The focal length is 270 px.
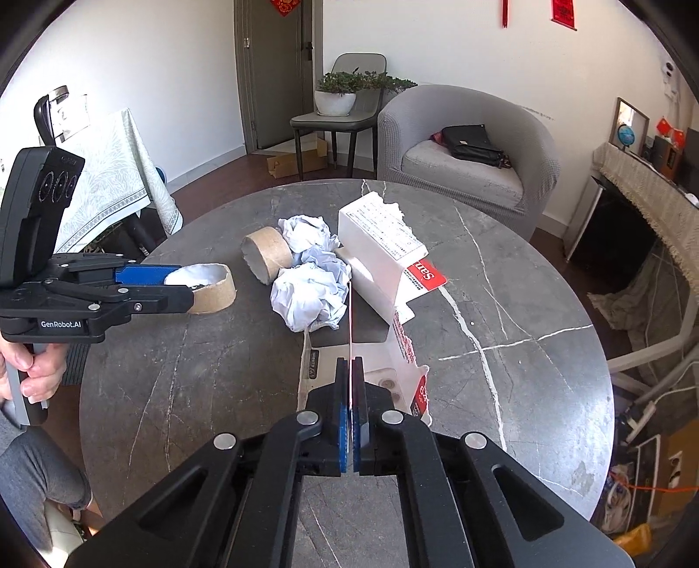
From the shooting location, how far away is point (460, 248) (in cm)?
25.4

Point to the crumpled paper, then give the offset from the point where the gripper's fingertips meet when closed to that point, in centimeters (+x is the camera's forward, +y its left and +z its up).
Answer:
(310, 289), offset (3.9, 2.5, 4.0)

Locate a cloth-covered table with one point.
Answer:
(109, 187)

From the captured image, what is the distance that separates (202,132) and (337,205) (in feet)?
6.94

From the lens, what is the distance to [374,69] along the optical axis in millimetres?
1106

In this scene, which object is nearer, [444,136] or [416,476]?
[416,476]

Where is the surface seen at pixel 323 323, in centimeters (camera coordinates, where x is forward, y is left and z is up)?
(17.1, 1.7, -1.9)

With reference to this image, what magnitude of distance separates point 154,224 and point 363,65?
145.3 cm

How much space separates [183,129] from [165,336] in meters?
2.13

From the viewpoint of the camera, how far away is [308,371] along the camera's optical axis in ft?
0.53

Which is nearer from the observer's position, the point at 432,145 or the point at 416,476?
the point at 416,476

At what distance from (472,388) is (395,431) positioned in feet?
0.35

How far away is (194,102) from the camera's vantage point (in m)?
1.40

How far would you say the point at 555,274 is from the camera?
0.761 ft

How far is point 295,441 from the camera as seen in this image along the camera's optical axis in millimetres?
66

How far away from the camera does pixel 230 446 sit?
2.41 inches

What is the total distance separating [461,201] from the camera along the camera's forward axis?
0.90 meters

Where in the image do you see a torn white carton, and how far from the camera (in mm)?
(385, 262), 155 mm

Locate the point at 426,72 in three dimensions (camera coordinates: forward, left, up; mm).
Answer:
(1053, -428, 1221)

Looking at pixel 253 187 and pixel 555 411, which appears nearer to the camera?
pixel 555 411
